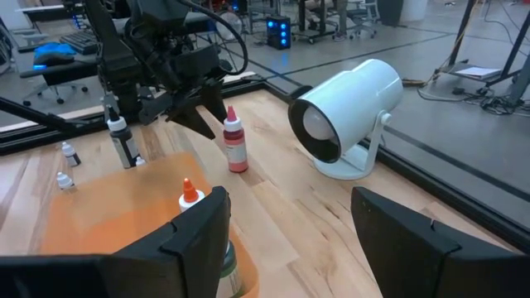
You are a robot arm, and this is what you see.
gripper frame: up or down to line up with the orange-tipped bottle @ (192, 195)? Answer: Down
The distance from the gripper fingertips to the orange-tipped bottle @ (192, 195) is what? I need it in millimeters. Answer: Approx. 153 mm
